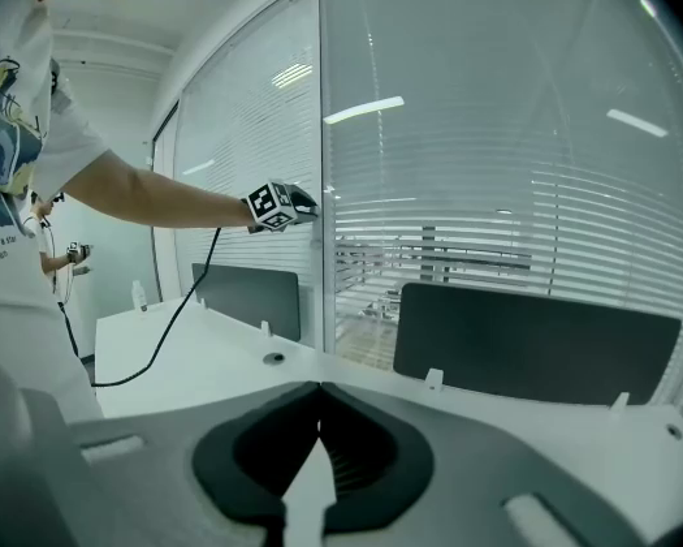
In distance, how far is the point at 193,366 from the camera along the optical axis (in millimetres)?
450

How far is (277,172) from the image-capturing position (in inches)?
23.53

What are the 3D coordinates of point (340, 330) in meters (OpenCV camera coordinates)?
(-0.002, 0.167, 0.564)

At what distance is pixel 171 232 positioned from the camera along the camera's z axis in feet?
3.62

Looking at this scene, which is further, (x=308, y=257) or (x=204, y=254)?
(x=204, y=254)

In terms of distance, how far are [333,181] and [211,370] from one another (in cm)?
64.0

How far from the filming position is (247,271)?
0.69 m

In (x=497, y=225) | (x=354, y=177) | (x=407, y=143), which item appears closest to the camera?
(x=497, y=225)

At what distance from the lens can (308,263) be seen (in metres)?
0.58

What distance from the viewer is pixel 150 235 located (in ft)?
4.98

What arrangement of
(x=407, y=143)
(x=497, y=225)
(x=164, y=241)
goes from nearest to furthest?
(x=497, y=225), (x=407, y=143), (x=164, y=241)

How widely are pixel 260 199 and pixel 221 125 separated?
0.78 meters

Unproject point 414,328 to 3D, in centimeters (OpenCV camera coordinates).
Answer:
(17.1, 12.7, 43.9)

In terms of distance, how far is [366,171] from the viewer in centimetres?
48.1

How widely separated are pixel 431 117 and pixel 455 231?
277mm

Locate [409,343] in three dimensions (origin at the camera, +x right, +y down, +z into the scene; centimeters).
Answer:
(16.5, 16.5, 44.8)

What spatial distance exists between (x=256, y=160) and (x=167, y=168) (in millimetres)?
1164

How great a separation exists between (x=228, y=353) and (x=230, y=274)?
0.34 metres

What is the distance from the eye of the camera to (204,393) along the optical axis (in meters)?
0.36

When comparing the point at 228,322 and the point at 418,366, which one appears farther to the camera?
the point at 228,322

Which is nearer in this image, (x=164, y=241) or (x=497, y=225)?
(x=497, y=225)

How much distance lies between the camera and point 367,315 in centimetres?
52.0

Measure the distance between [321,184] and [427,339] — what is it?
18.98 inches
